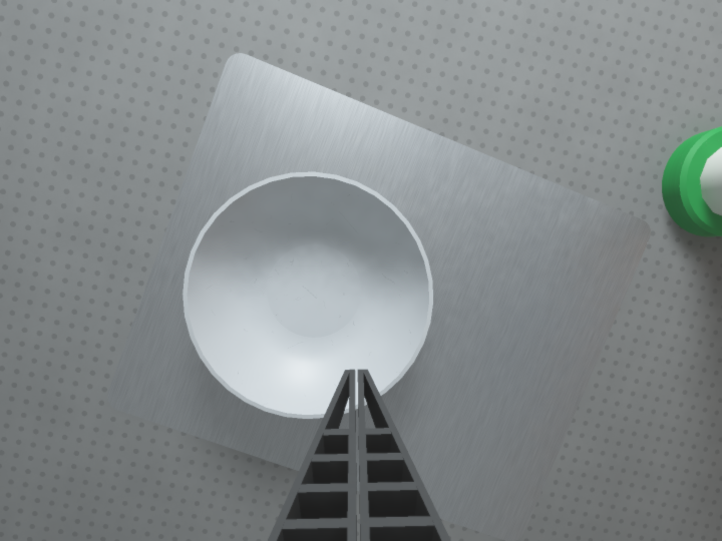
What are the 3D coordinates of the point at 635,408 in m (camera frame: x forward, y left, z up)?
(0.339, -0.243, -0.122)

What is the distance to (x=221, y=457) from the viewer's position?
32.3cm

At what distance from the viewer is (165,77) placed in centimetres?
29.9

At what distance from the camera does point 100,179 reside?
0.302m

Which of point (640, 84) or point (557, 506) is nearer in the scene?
point (640, 84)

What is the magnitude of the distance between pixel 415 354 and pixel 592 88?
10.36 inches

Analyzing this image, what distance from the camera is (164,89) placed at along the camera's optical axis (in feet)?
0.983

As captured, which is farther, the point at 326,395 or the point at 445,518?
the point at 445,518

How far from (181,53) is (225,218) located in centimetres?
14.2

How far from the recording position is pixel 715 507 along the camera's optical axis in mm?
350

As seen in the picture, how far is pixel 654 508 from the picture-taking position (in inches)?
13.66

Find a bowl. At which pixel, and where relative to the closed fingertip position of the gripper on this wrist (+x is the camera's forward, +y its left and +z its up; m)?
(306, 292), offset (0.170, 0.043, 0.023)

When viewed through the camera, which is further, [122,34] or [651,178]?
[651,178]

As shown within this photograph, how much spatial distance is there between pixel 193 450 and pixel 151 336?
4.04 inches

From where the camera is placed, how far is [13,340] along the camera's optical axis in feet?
1.009

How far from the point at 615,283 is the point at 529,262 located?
3.06 inches

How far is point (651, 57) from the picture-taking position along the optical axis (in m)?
0.317

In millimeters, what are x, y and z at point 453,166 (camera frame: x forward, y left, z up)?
(315, -77, 86)
